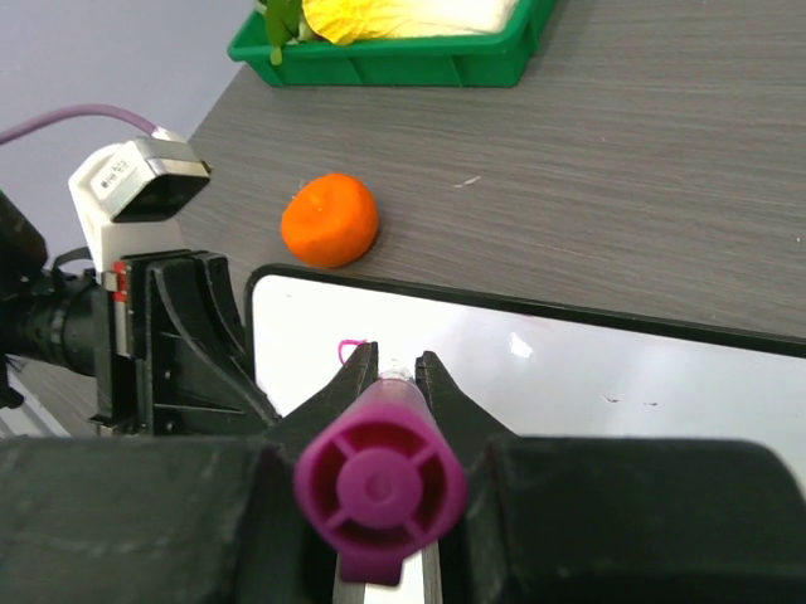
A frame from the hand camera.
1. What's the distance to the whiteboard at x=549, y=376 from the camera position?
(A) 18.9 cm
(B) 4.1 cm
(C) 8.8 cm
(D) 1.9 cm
(A) 18.9 cm
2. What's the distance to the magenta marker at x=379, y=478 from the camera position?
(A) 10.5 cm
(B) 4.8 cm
(B) 4.8 cm
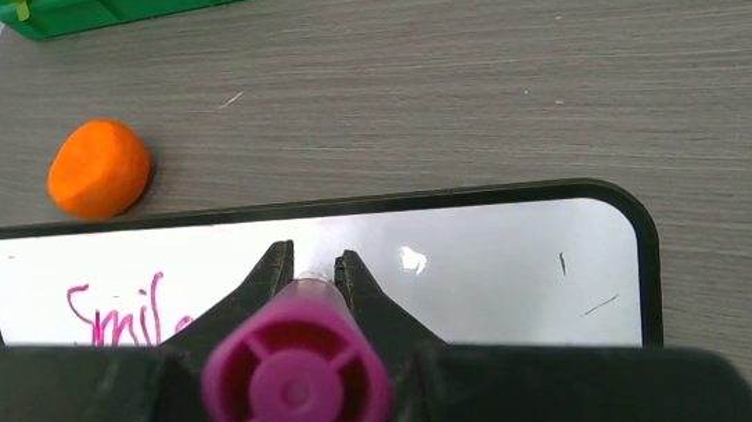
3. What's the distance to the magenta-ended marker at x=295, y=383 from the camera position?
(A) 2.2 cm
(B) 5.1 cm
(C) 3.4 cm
(B) 5.1 cm
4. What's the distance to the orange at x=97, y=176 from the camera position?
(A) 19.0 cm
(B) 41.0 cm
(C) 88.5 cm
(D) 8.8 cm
(B) 41.0 cm
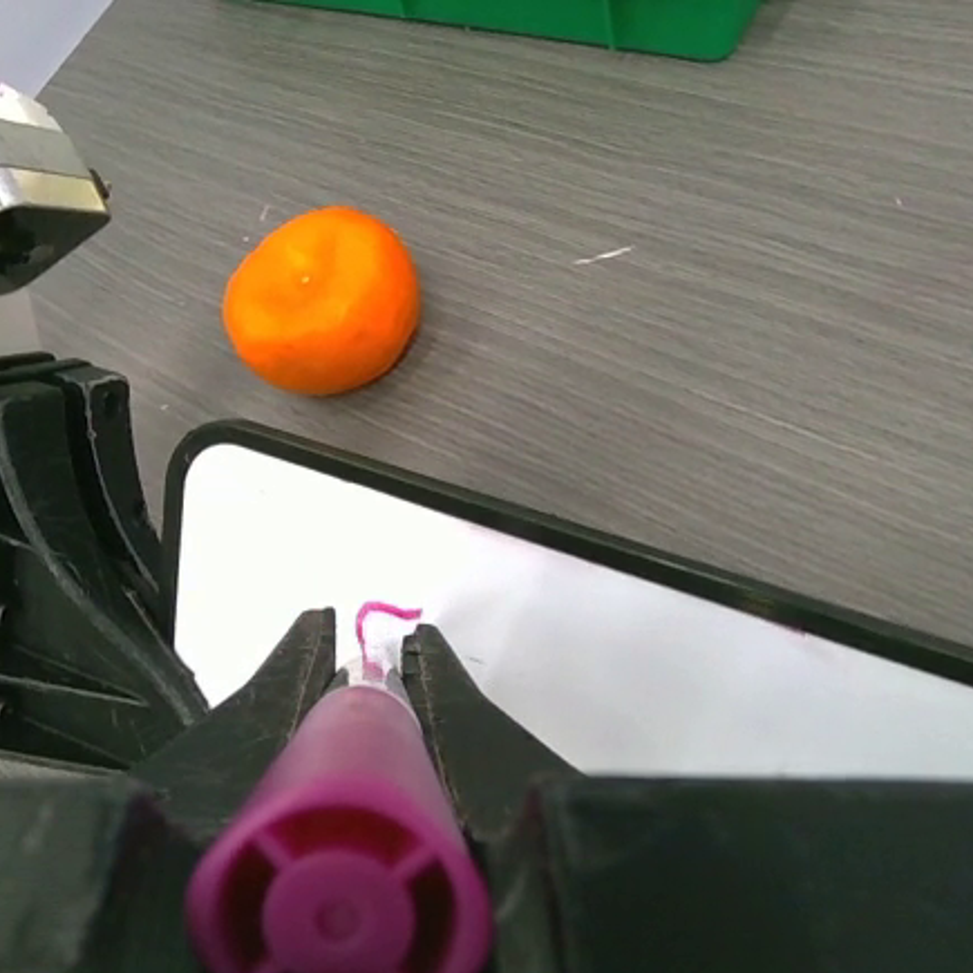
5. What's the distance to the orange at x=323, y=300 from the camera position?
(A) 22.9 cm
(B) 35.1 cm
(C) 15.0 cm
(B) 35.1 cm
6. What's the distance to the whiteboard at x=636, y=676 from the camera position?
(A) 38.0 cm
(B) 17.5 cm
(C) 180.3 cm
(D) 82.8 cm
(B) 17.5 cm
